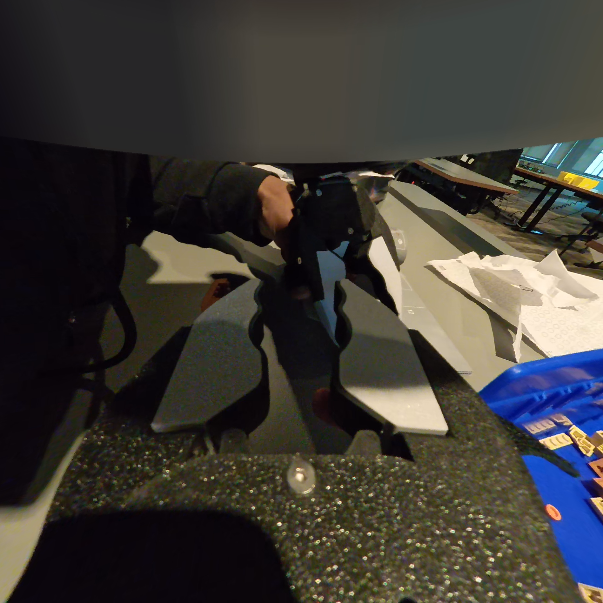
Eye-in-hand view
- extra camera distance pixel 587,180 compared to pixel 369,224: 310.8 cm
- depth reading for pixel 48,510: 12.2 cm
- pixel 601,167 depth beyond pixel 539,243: 120.1 cm
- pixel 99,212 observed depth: 18.9 cm
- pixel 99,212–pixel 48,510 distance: 18.1 cm
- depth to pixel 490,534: 4.3 cm
